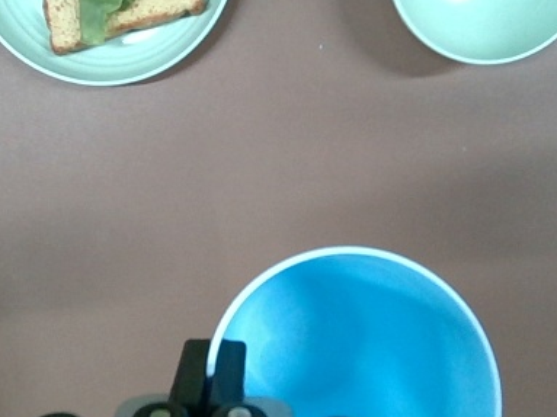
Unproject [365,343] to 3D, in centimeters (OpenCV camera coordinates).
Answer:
(3.0, 4.7, 19.9)

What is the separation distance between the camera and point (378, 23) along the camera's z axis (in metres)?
0.418

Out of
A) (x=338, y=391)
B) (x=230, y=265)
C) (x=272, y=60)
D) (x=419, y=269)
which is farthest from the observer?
(x=230, y=265)

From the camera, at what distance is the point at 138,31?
0.410 metres

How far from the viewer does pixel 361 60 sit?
42.3cm

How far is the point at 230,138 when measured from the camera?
1.420 ft

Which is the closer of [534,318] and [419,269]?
[419,269]

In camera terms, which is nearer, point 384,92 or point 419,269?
point 419,269

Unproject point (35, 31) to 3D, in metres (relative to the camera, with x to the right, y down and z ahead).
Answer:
(-0.181, -0.132, 0.402)

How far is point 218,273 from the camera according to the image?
45.6cm

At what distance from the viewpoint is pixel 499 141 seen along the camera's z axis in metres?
0.439

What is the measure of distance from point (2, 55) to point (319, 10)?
24.4 cm

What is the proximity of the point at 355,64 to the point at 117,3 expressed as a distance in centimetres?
17.8

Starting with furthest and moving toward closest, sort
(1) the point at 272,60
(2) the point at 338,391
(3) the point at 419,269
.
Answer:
(1) the point at 272,60 → (2) the point at 338,391 → (3) the point at 419,269

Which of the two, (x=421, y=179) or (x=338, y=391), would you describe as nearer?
(x=338, y=391)

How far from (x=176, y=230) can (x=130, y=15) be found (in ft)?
0.548

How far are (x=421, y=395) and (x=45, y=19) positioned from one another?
35.4cm

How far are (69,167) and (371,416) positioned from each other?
326 mm

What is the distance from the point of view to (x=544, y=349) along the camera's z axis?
1.563ft

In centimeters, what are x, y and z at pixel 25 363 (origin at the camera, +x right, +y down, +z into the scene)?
(-21.3, 13.1, 46.8)

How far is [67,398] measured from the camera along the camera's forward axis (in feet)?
1.562

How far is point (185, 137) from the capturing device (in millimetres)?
432

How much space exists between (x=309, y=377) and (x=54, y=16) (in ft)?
1.038
